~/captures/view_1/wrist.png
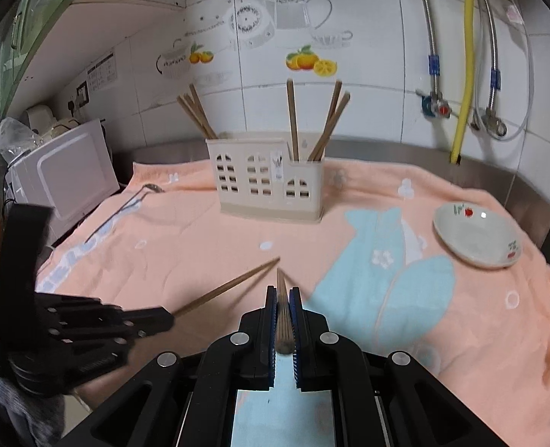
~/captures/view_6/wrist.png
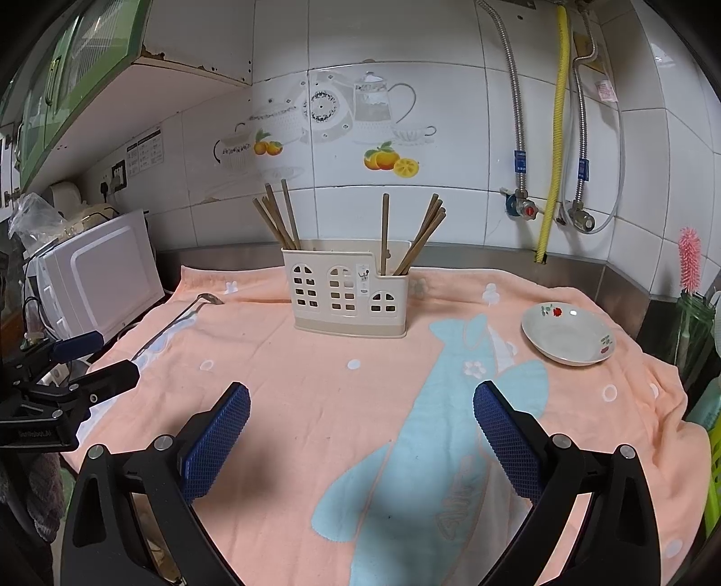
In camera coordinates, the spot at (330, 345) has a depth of 431 millimetres.
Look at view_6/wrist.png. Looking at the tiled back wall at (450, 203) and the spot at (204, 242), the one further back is the spot at (204, 242).
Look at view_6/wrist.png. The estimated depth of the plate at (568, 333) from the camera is 393 millimetres.
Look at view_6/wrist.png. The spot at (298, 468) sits 244 millimetres from the camera.
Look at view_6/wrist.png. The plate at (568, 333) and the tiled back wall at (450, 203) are 324 millimetres apart.
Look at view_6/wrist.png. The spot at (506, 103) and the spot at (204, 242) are 727 millimetres apart.
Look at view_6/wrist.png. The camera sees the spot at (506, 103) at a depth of 351 millimetres.
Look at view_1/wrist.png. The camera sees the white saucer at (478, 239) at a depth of 296 millimetres.
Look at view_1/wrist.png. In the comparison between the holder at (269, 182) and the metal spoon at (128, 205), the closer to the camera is the holder.
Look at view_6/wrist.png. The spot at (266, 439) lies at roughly 275 millimetres from the camera.
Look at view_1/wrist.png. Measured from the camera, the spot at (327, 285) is 278 millimetres away.
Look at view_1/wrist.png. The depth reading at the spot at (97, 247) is 378 millimetres.
